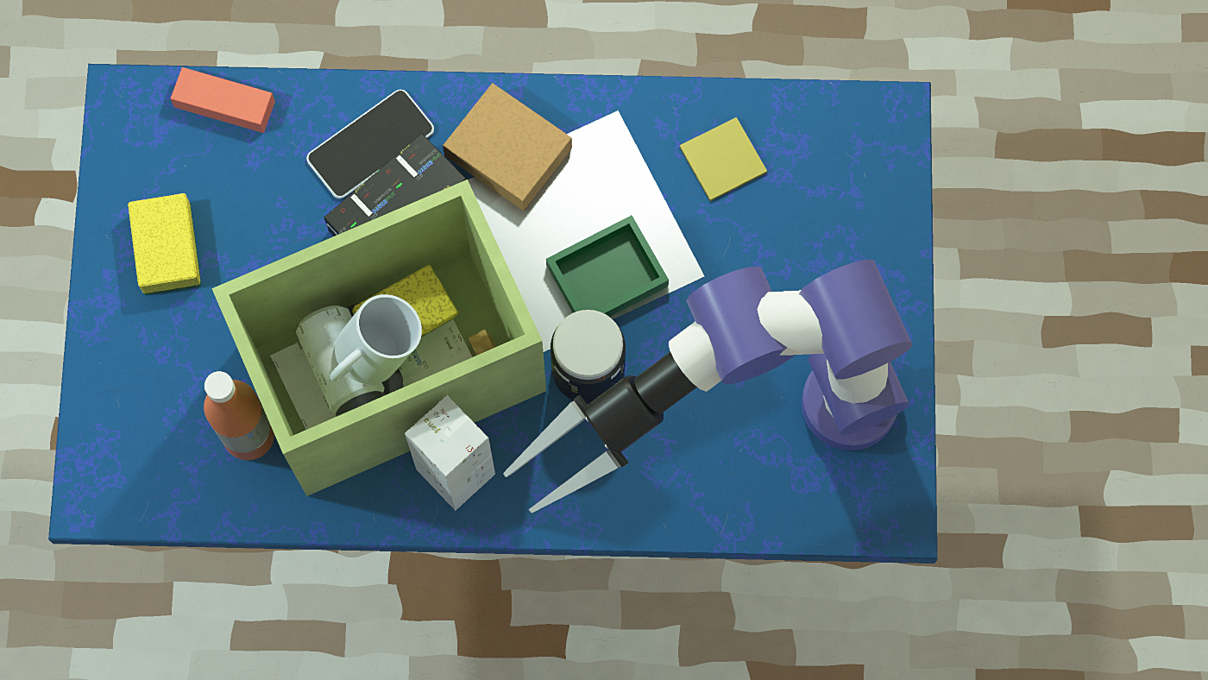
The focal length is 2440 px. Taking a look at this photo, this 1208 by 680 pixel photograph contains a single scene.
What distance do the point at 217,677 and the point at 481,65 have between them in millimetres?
1057

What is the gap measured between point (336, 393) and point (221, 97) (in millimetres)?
419

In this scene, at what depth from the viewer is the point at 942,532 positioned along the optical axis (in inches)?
146.68

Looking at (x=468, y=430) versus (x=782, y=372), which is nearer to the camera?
(x=468, y=430)

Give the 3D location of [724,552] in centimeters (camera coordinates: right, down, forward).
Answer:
(13.7, 24.2, 277.5)

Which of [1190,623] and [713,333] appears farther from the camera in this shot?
[1190,623]

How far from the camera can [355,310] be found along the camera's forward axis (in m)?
2.749

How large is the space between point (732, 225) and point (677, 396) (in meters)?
0.449

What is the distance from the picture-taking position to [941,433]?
12.359ft

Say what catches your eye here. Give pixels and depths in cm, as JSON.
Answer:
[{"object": "mug", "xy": [376, 340], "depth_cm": 273.1}, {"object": "sponge", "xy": [164, 244], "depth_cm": 283.1}]

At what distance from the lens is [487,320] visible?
284.3 cm

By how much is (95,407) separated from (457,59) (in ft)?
4.197

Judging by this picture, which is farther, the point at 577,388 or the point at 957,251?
the point at 957,251

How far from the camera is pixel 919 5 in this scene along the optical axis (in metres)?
3.956

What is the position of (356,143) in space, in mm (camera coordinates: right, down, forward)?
(-293, -233, 2896)

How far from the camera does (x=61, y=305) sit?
3.817 meters

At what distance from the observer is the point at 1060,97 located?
3.914 m

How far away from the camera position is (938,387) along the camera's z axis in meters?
3.786
